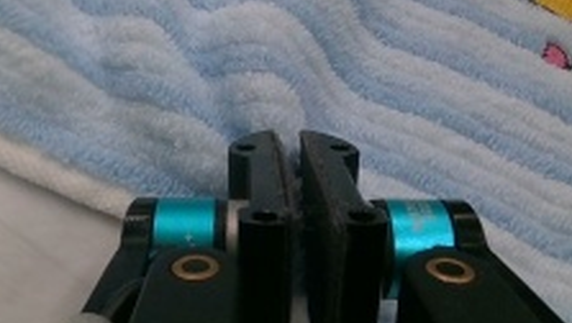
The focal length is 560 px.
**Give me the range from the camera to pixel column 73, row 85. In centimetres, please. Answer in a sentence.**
Pixel column 73, row 85 sits 12.0 centimeters from the camera.

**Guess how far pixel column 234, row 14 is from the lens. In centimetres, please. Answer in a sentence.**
The distance from the camera to pixel column 234, row 14 is 12.4 centimeters.

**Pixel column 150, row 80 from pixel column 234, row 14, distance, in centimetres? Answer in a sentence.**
A string stretched from pixel column 150, row 80 to pixel column 234, row 14 would measure 2.8 centimeters.

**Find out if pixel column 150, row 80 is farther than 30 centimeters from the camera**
nope

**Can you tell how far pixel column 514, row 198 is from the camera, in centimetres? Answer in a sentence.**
The distance from the camera to pixel column 514, row 198 is 11.1 centimeters.

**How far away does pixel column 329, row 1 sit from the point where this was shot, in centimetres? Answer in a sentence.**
The depth of pixel column 329, row 1 is 13.4 centimeters.

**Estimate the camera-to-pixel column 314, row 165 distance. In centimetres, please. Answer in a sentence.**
Pixel column 314, row 165 appears at a camera distance of 8.9 centimeters.

